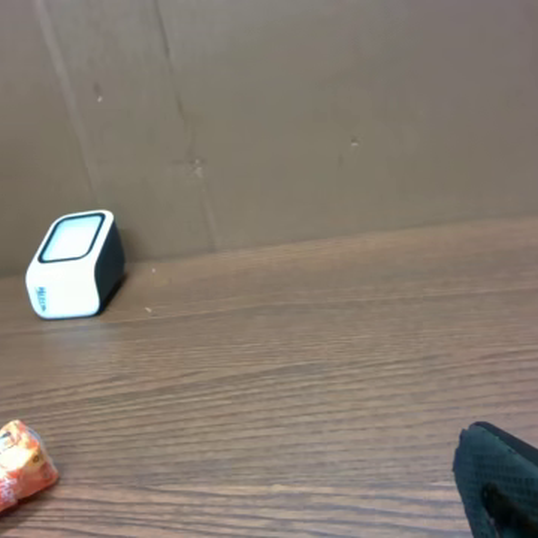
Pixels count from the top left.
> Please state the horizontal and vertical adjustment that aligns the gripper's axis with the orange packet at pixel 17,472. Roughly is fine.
left 14 cm / down 18 cm
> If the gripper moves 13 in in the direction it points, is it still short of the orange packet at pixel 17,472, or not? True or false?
false
